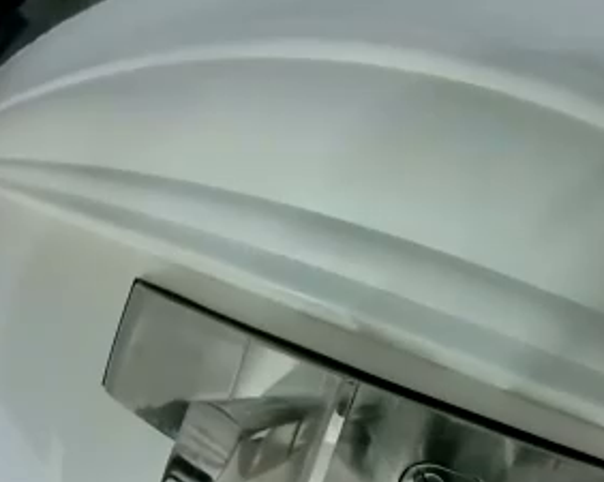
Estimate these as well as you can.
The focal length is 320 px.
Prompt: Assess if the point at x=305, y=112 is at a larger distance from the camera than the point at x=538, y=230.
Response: yep

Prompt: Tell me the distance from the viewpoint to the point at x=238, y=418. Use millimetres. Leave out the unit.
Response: 90

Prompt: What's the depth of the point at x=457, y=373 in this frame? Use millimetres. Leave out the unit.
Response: 109

